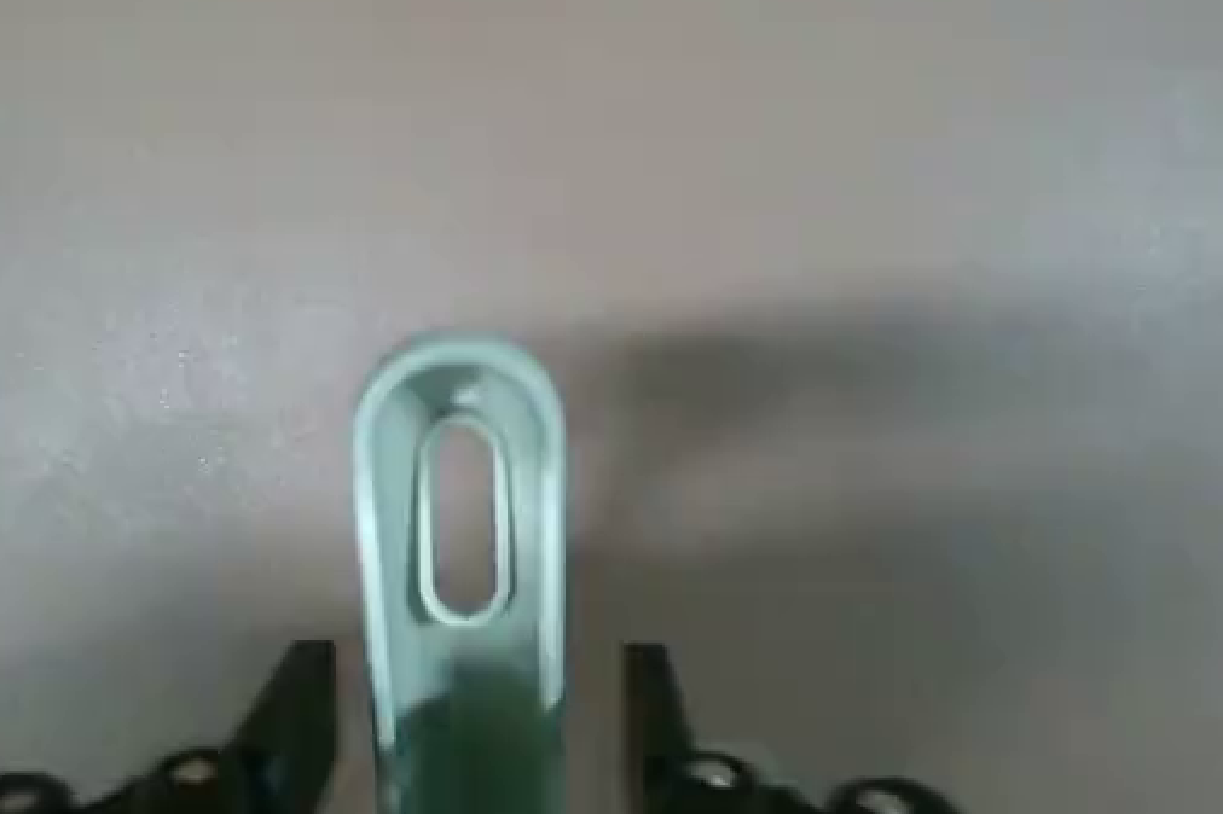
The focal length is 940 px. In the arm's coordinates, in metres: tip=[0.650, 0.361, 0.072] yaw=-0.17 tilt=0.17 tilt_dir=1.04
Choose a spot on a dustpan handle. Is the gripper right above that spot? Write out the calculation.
Dustpan handle: pixel (460, 561)
Spot straight below the gripper: (481, 686)
Error right in the image ≈ -0.006 m
Error up in the image ≈ 0.010 m
Image right, in the arm's axes = (cos(yaw), sin(yaw)) = (cos(-0.17), sin(-0.17)) = (0.986, -0.169)
Image up, in the arm's axes = (-sin(yaw), cos(yaw)) = (0.169, 0.986)
Move = error right * image right + error up * image up = -0.006 * (0.986, -0.169) + 0.010 * (0.169, 0.986) = (-0.004, 0.011) m
Goal = tip + move = (0.650, 0.361) + (-0.004, 0.011) = (0.646, 0.372) m
Length of the move = sqrt((-0.004)^2 + 0.011^2) = 0.012 m
Lined up (within 0.02 m)? 0.012 < 0.02, so yes
